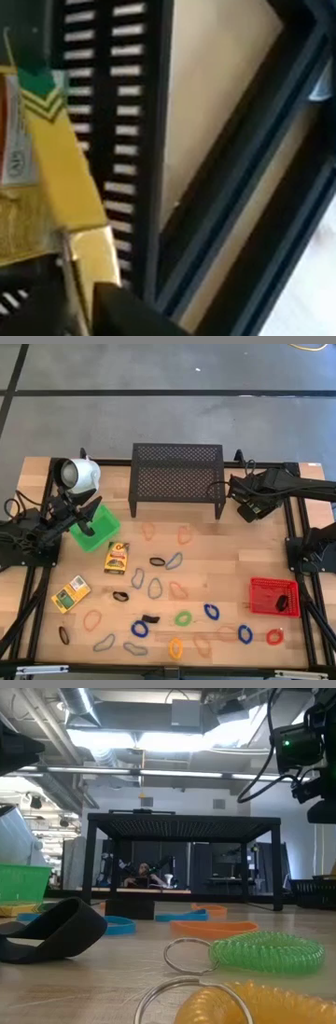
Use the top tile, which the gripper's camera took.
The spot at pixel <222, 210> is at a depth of 288 mm.
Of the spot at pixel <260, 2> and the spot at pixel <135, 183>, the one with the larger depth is the spot at pixel <260, 2>.
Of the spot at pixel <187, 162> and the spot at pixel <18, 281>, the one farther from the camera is the spot at pixel <187, 162>.
